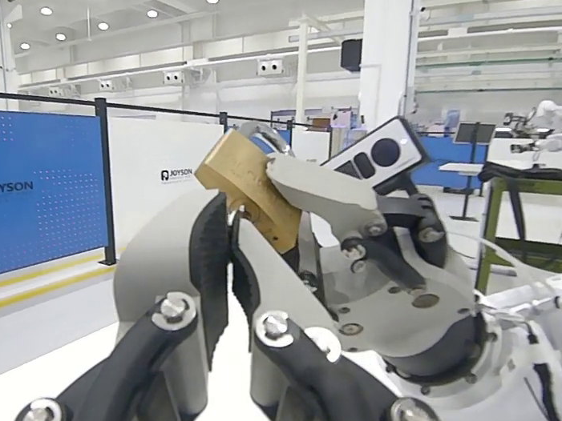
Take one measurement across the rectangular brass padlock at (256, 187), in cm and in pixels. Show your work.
Physical size ~ 4.5 cm
Edges: (212, 148), (299, 226)
Size in the image = sqrt((299 - 212)**2 + (226 - 148)**2) = 117 px
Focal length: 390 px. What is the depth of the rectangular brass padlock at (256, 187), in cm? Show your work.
Distance = focal length * physical size / size in the image = 390 * 4.5 / 117 = 15.0 cm
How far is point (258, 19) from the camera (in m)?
6.115
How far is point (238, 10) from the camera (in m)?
6.158
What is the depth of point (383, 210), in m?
0.158
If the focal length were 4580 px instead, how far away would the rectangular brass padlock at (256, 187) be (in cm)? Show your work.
Distance = focal length * physical size / size in the image = 4580 * 4.5 / 117 = 176.2 cm
